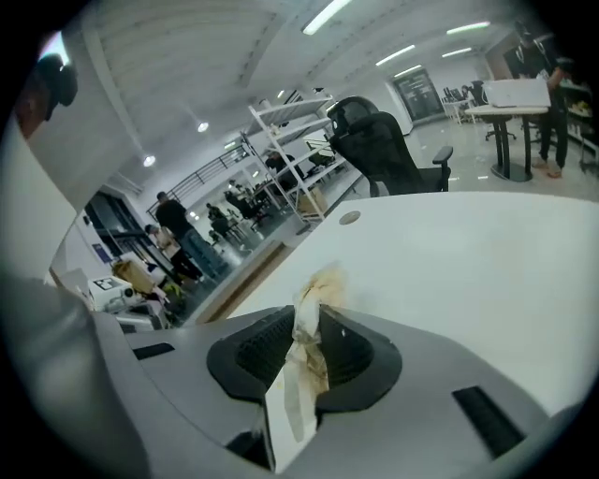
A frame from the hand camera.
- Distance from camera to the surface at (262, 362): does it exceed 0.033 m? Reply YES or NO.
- YES
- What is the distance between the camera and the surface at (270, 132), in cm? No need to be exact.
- That's 163 cm.
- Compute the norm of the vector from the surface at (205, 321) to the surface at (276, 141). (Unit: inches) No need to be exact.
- I'd say 101 in.
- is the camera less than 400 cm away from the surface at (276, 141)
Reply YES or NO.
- YES
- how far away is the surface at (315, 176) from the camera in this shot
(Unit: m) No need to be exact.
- The camera is 2.15 m from the surface at (315, 176).
